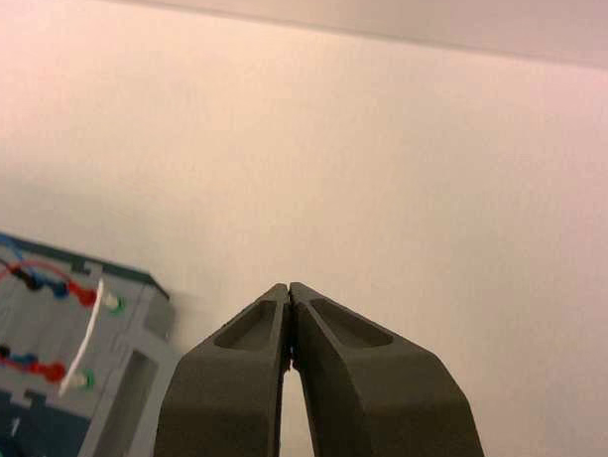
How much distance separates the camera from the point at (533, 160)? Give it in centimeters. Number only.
47.2

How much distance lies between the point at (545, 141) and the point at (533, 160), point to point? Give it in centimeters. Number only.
2.9

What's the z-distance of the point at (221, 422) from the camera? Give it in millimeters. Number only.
69

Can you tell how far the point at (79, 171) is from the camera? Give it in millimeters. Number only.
444

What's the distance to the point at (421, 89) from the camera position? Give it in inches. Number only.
19.8

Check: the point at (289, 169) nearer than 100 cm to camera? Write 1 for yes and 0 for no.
1

